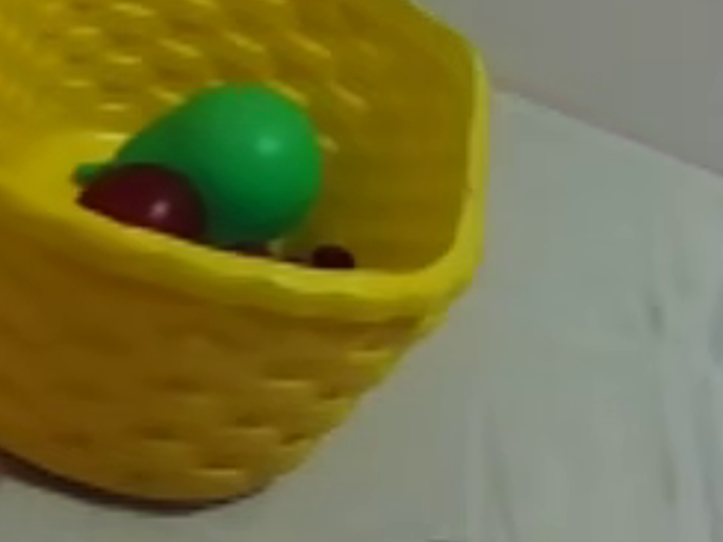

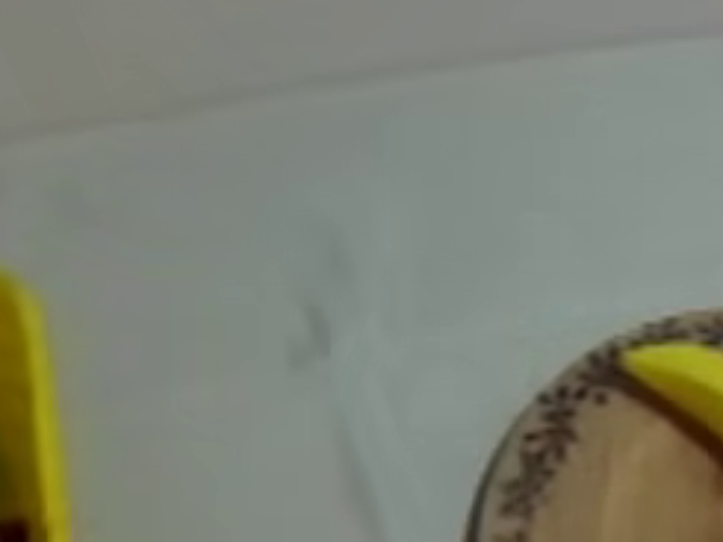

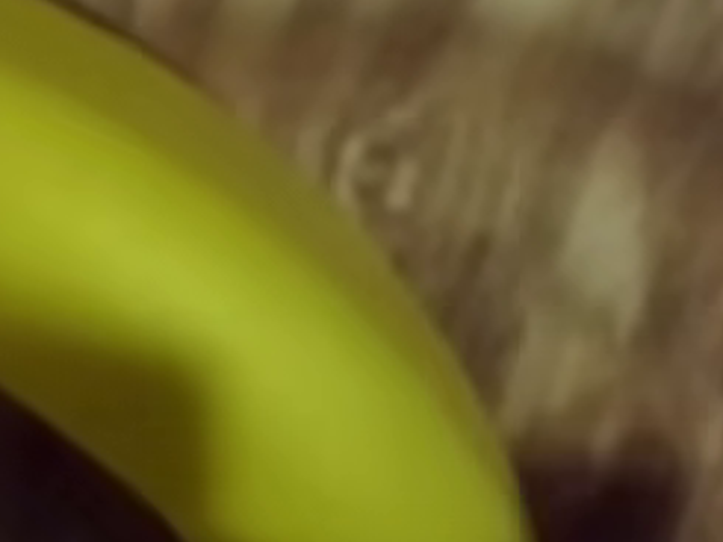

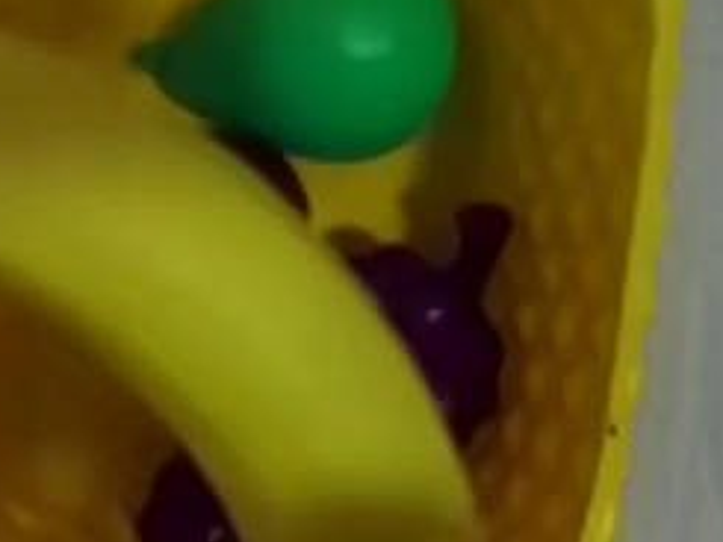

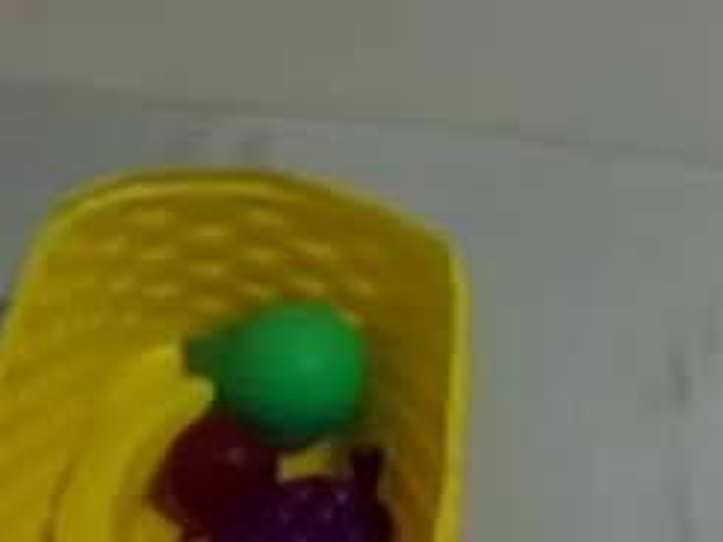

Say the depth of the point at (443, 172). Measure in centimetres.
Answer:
about 67.3 cm
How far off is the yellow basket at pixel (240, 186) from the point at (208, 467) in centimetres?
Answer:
about 12.6 cm
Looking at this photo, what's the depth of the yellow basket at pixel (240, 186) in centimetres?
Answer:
about 50.6 cm
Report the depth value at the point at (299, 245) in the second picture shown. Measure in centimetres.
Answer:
about 61.8 cm
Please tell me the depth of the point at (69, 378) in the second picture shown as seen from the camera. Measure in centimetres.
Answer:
about 55.4 cm
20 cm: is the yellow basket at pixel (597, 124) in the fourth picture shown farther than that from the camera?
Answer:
yep
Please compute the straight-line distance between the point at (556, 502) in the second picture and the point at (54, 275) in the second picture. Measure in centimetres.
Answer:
about 29.0 cm
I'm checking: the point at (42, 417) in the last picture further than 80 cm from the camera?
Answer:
nope
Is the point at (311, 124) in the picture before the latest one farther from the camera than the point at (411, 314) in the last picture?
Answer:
nope
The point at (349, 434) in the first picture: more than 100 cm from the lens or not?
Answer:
nope
